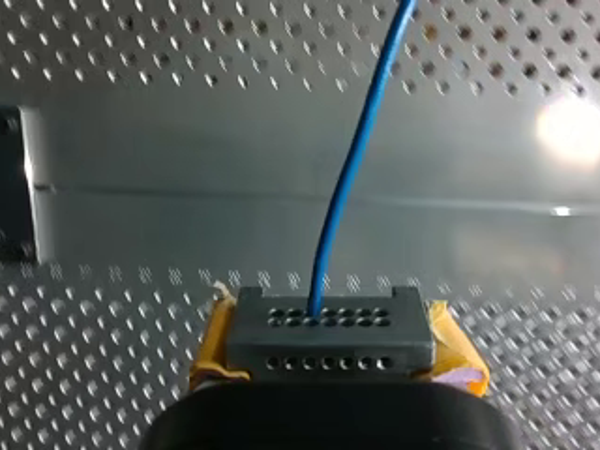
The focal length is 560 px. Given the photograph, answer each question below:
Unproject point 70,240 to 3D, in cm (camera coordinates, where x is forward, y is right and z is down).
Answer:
(38.0, -15.2, 1.1)

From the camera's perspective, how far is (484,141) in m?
0.345

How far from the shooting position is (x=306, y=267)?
0.372 m

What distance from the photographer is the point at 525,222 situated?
0.354m

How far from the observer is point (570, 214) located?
351mm

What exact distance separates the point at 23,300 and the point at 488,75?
337 mm

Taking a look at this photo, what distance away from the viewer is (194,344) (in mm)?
391

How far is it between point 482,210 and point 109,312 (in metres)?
0.257

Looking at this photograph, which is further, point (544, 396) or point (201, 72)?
point (544, 396)

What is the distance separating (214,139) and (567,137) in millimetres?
216

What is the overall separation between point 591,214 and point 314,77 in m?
0.193

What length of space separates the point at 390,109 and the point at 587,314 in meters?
0.187

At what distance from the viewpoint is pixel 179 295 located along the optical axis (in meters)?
0.383

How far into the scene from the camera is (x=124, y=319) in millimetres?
390

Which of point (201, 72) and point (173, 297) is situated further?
point (173, 297)

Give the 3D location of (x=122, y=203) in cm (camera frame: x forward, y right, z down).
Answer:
(37.2, -11.5, -1.4)

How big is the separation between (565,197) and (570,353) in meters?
0.107

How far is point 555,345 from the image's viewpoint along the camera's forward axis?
0.371m

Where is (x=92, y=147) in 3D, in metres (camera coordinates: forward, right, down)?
(0.365, -0.131, -0.049)

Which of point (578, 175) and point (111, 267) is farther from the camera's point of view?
point (111, 267)

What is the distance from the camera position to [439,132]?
13.62 inches
